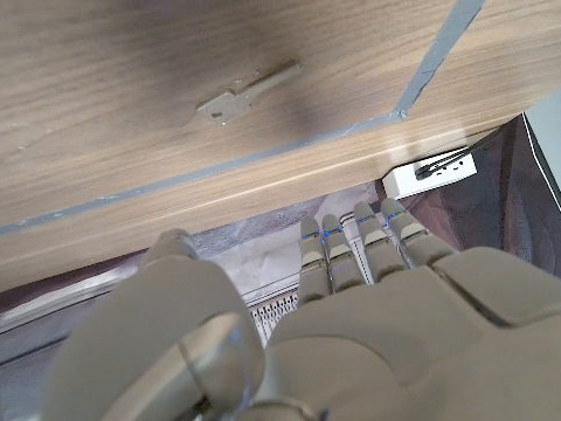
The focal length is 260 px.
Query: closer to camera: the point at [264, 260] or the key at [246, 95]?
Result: The key at [246, 95].
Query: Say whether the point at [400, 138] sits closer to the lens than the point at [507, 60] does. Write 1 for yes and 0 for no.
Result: 0
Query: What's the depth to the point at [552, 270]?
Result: 45.4 cm.
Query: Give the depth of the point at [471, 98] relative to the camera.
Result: 22.9 cm.
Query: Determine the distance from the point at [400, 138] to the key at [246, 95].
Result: 21.8 cm.
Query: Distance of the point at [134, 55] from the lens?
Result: 10.1 cm.
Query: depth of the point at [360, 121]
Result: 21.1 cm.
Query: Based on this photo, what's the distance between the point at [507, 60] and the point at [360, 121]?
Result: 11.1 cm.
